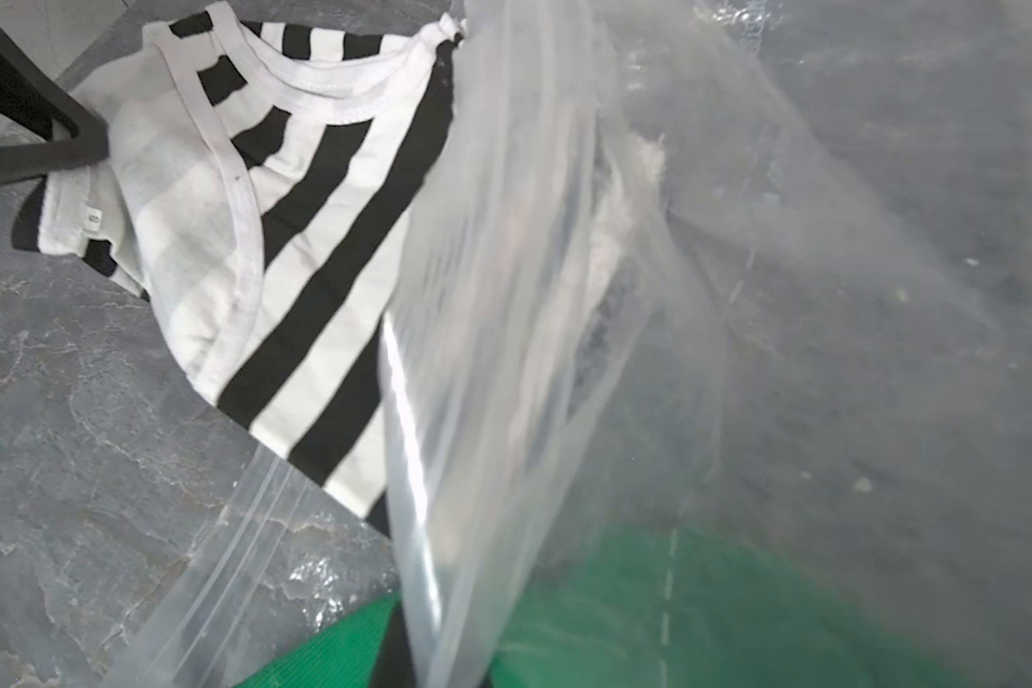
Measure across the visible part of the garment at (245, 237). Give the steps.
Real span: about 15.1 cm
Opposite edges: (29, 198), (397, 265)
Span in the image = sqrt((397 - 29)^2 + (265 - 198)^2) = 374 px
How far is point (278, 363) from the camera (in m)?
0.235
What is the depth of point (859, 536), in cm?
18.4
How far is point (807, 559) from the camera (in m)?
0.185
